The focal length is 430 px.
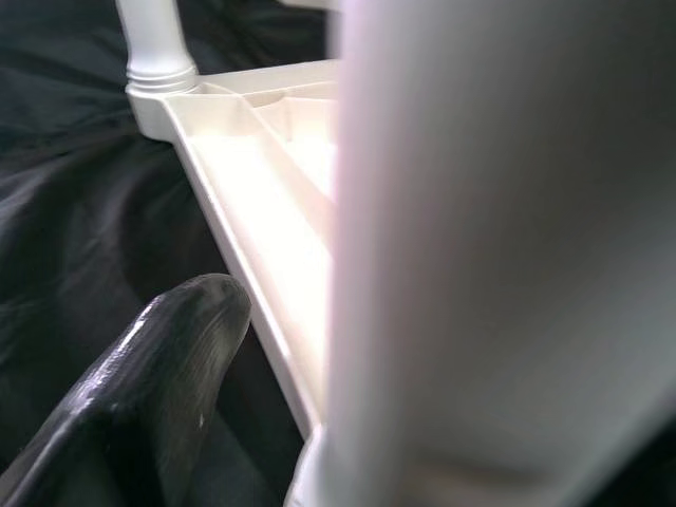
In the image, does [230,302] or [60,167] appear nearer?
[230,302]

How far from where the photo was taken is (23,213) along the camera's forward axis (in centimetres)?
28.1

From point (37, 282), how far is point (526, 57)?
253mm

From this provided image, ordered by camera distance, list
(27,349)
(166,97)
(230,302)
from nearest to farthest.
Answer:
(230,302) < (27,349) < (166,97)

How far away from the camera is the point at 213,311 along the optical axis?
77 mm

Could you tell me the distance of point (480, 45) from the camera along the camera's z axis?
10.3 centimetres

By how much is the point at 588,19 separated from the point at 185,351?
11.0 centimetres

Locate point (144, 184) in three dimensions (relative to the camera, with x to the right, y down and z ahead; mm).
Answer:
(-141, -45, 313)

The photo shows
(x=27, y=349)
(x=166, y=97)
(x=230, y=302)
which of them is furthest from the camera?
(x=166, y=97)

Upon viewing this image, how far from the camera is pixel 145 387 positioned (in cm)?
6.1

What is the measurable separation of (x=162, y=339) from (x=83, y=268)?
0.207 meters

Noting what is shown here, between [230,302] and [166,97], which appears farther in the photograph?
[166,97]

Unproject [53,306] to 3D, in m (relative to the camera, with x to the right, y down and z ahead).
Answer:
(-0.144, 0.031, 0.218)

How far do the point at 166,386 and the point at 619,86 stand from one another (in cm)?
11.4

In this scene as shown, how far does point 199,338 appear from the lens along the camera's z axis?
0.071 meters

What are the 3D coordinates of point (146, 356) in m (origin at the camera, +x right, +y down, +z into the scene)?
(-0.029, 0.017, 0.065)

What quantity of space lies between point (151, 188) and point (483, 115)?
265mm

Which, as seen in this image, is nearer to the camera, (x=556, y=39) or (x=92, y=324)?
(x=556, y=39)

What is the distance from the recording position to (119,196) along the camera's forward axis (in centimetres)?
30.2

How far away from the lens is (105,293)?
0.224 metres

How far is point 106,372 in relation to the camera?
0.247ft

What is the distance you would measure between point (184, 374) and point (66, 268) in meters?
0.216

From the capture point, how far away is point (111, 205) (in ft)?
0.958
